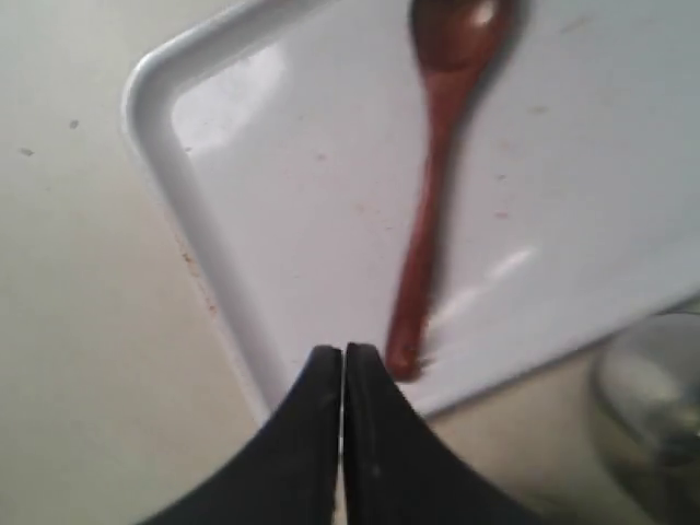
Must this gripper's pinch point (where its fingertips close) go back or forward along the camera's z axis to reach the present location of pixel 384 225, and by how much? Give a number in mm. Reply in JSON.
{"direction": "forward", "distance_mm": 111}

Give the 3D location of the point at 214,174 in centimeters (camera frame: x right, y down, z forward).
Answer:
(-5.9, -2.9, 23.8)

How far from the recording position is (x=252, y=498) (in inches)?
2.50

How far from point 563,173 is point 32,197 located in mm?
234

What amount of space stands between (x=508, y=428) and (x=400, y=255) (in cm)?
8.7

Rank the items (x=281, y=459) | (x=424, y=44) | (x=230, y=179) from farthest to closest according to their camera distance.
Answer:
(x=230, y=179)
(x=424, y=44)
(x=281, y=459)

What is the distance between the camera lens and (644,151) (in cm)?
21.5

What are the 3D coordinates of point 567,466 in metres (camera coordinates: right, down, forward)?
(0.092, 0.096, 0.230)

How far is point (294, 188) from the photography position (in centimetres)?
23.5

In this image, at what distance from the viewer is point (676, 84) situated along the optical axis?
8.30 inches

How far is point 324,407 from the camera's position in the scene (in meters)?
0.088

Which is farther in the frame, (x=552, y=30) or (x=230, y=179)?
(x=230, y=179)

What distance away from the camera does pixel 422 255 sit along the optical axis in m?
0.226

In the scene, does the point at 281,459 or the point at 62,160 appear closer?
the point at 281,459

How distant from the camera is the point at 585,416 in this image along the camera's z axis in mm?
227

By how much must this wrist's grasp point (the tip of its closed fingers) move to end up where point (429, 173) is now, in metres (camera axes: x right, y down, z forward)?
(0.034, -0.059, 0.103)

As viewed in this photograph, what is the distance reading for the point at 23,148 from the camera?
24.9cm

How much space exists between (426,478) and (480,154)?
17.3cm

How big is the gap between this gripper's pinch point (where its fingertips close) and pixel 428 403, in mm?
125

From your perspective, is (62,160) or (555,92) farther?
(62,160)

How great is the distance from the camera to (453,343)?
0.760 feet

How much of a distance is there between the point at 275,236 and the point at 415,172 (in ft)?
0.220

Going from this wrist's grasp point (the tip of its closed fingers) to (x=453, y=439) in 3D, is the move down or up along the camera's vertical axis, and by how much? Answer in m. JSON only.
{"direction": "down", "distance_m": 0.054}

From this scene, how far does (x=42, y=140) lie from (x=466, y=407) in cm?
22.4

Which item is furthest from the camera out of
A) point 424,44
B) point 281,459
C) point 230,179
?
point 230,179

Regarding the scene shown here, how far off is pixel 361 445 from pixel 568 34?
0.637 feet

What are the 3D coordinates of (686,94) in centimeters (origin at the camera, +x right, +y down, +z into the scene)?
(13.1, -5.6, 21.1)
